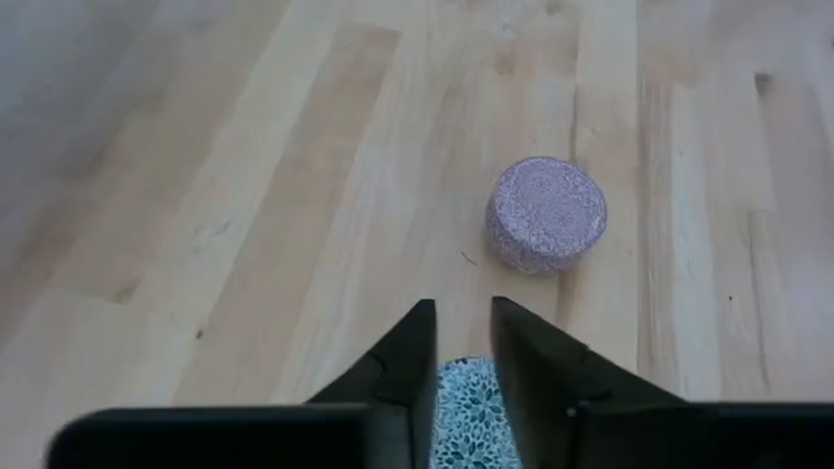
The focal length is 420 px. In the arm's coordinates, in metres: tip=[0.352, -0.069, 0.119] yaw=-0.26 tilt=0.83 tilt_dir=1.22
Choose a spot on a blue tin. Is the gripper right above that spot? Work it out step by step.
Blue tin: pixel (469, 424)
Spot straight below the gripper: (416, 384)
Gap right in the image ≈ 0.018 m
Gap up in the image ≈ -0.022 m
Image right, in the arm's axes = (cos(yaw), sin(yaw)) = (cos(-0.26), sin(-0.26)) = (0.966, -0.257)
Image up, in the arm's axes = (-sin(yaw), cos(yaw)) = (0.257, 0.966)
Move = gap right · image right + gap up · image up = 0.018 · (0.966, -0.257) + (-0.022) · (0.257, 0.966) = (0.012, -0.026) m
Target = tip + move = (0.352, -0.069) + (0.012, -0.026) = (0.364, -0.095) m
Length of the move = √(0.012² + (-0.026)²) = 0.029 m
Lined up (within 0.02 m)? 0.029 ≥ 0.02, so no
